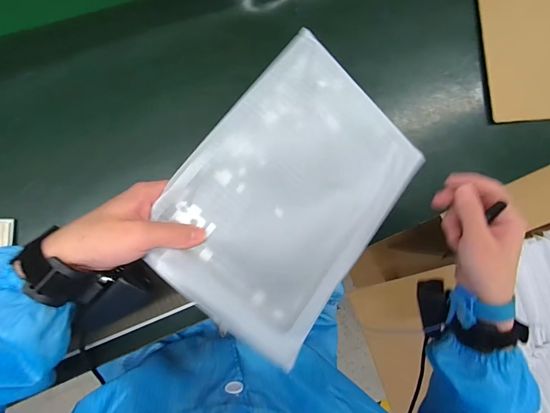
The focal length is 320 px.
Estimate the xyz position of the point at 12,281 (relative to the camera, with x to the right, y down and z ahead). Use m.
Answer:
(-0.197, 0.056, 0.240)

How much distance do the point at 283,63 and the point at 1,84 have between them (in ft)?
1.054

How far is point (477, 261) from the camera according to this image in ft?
1.034

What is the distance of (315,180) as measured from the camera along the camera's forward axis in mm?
337

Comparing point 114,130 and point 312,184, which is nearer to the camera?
point 312,184

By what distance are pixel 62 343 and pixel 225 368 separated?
0.181 m

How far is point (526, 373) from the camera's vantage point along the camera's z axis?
339mm

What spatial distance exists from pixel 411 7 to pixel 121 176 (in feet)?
1.450

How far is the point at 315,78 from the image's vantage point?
1.112 ft

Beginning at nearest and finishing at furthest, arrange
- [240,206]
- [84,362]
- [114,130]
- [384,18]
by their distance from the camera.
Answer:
[240,206] < [84,362] < [114,130] < [384,18]

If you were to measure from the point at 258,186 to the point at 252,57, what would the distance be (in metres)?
0.195

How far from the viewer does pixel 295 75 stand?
1.089 ft

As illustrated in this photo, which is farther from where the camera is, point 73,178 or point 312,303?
point 73,178

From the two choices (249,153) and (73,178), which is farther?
(73,178)

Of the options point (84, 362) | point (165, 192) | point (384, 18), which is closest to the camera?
point (165, 192)

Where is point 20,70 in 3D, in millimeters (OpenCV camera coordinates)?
(-290, -155, 364)

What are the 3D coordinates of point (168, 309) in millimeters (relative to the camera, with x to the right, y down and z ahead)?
(-129, 125, 388)

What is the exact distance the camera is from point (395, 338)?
2.457ft

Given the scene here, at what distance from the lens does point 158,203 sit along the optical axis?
275mm

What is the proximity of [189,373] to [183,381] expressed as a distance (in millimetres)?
17

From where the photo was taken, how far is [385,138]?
0.365 metres

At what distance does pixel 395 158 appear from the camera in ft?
1.212

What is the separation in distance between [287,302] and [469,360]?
0.209 m
